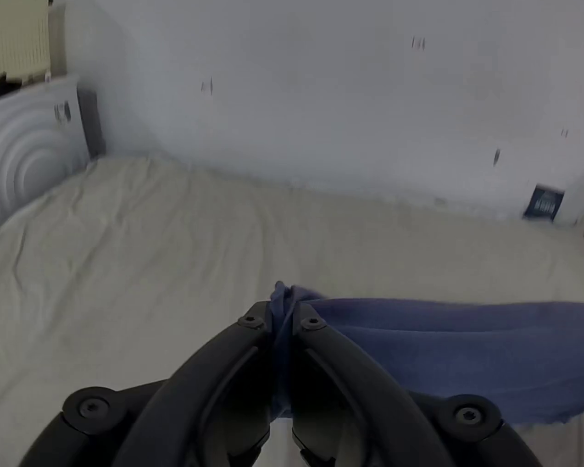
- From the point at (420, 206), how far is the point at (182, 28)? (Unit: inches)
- It's about 37.6 inches.
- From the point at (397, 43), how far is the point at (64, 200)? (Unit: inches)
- It's about 41.2 inches.
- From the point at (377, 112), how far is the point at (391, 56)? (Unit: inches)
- It's about 6.7 inches.
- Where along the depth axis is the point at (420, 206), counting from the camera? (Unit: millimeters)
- 712 millimeters.
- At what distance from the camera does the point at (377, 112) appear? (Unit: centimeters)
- The camera is 67.2 centimeters from the point at (377, 112).
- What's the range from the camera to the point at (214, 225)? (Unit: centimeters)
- Somewhere near 56.6 centimeters.
